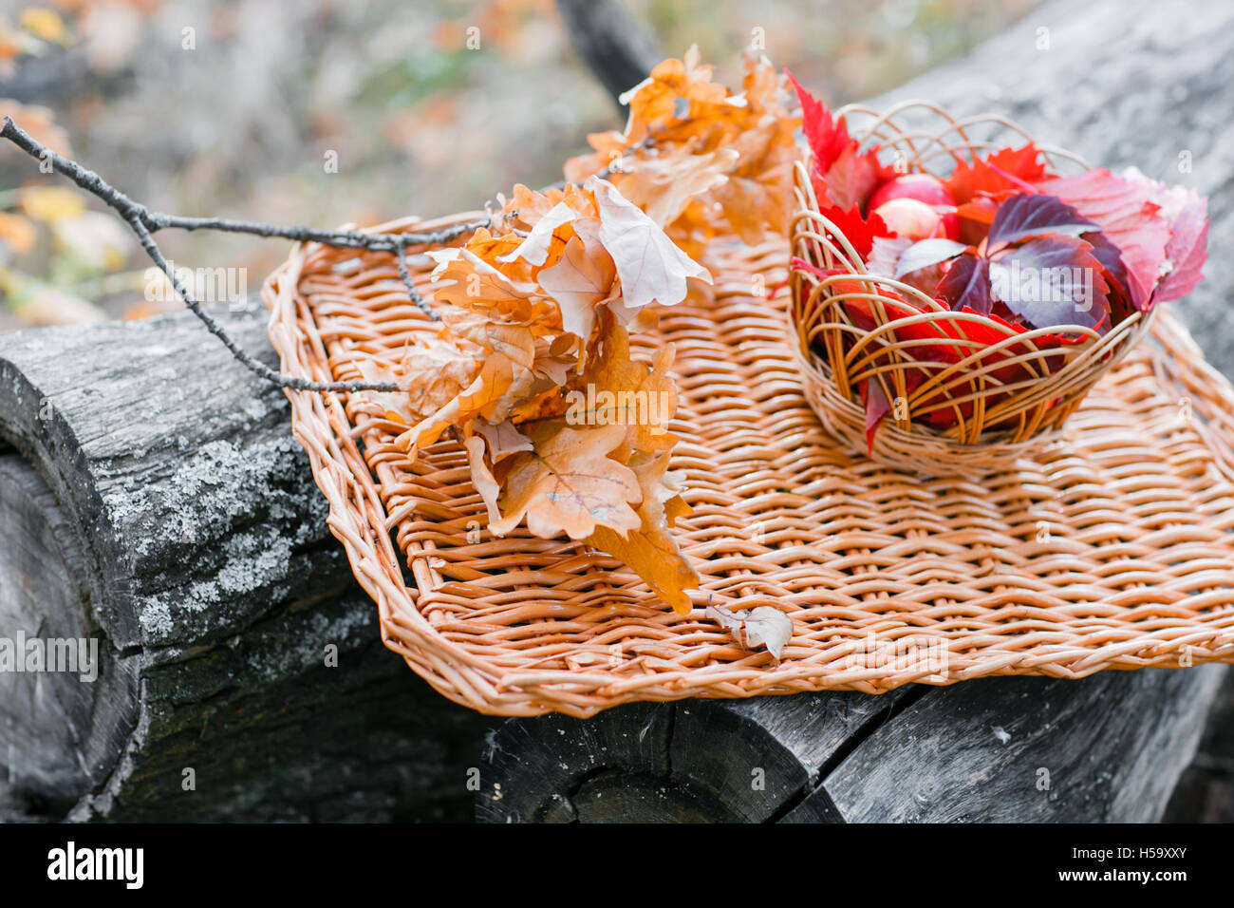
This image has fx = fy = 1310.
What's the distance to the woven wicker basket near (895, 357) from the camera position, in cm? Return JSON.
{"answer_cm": 69.4}

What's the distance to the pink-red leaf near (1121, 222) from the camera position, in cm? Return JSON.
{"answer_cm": 73.0}

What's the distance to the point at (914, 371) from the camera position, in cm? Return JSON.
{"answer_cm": 70.3}

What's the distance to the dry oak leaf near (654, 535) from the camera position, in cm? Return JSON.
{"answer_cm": 63.7}

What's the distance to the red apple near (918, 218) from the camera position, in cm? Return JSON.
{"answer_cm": 74.4}

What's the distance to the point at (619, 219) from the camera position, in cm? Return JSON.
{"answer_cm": 64.5}

